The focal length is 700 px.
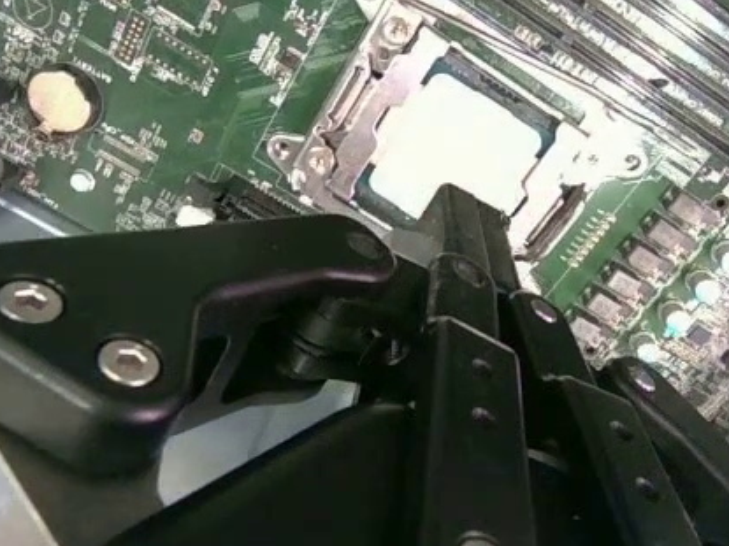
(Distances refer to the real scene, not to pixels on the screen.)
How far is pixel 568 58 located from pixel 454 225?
0.09 metres

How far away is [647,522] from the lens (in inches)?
3.08

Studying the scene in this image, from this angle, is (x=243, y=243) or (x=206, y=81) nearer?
(x=243, y=243)

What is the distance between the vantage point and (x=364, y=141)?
214 millimetres

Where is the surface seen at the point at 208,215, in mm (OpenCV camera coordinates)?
(-49, -18, 224)

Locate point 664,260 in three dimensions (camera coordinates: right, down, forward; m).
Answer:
(0.099, -0.004, 0.223)

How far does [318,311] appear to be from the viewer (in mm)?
110

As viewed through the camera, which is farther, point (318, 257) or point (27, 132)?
point (27, 132)

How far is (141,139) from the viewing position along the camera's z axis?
0.761 feet

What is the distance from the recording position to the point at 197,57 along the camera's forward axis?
217 mm

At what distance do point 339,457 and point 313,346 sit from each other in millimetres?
34

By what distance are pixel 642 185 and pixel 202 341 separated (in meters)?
0.17

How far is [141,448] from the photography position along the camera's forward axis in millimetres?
73

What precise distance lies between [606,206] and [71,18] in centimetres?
17.7

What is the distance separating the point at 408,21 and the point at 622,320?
0.12 metres

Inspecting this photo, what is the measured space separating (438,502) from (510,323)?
2.25 inches

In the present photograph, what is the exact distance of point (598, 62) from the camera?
7.82 inches

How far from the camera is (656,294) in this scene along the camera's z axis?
23.0 cm

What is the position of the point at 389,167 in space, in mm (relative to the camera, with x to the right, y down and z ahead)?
(8, -33, 216)

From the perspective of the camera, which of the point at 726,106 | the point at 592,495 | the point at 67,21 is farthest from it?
the point at 67,21

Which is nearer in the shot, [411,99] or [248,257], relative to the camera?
[248,257]

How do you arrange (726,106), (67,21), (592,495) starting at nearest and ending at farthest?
(592,495) → (726,106) → (67,21)

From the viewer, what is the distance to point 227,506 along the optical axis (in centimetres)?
6.9
